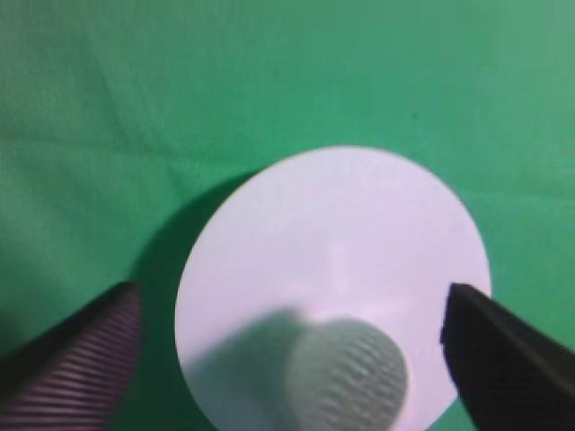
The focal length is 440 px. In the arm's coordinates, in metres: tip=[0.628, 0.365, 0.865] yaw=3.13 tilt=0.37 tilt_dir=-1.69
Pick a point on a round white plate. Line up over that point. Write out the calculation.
Round white plate: at (359, 225)
Spot straight below the gripper: (289, 287)
Error right in the image ≈ 0.026 m
Error up in the image ≈ 0.023 m
Image right, in the arm's axes = (cos(yaw), sin(yaw)) = (cos(3.13), sin(3.13)) = (-1.000, 0.012)
Image up, in the arm's axes = (-sin(yaw), cos(yaw)) = (-0.012, -1.000)
Move = error right × image right + error up × image up = 0.026 × (-1.000, 0.012) + 0.023 × (-0.012, -1.000) = (-0.026, -0.023) m
Target = tip + move = (0.628, 0.365) + (-0.026, -0.023) = (0.602, 0.342) m
Length of the move = √((-0.026)² + (-0.023)²) = 0.035 m
Lined up already (within 0.02 m)? 0.035 ≥ 0.02, so no
